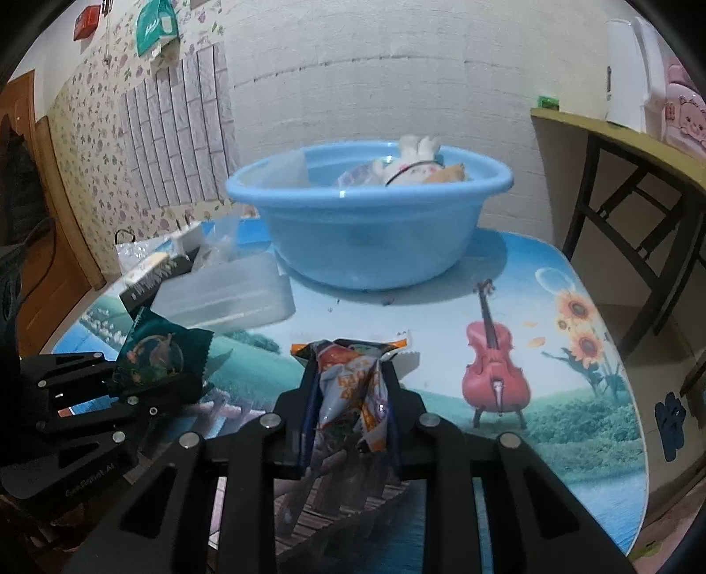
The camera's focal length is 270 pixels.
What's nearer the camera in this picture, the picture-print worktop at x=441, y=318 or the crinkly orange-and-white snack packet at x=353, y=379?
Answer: Going with the crinkly orange-and-white snack packet.
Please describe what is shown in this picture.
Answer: The picture shows black robotic grippers holding crinkled packets over a table printed with a scenic design, on which a large light blue basin and a translucent plastic container rest, with a pale brick-patterned wall behind.
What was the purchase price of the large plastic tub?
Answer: The price of the tub cannot be determined from the photograph.
